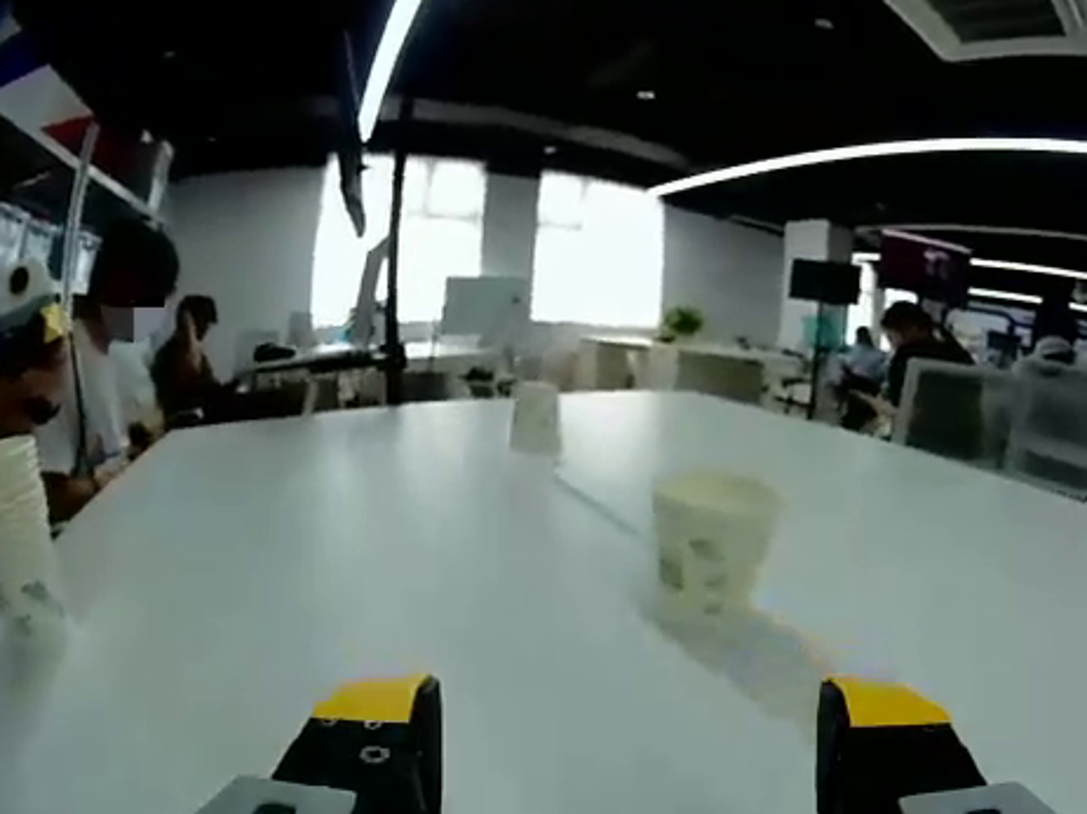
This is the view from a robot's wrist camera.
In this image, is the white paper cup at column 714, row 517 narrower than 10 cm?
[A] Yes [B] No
A

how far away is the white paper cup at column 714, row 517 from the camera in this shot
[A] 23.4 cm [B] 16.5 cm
A

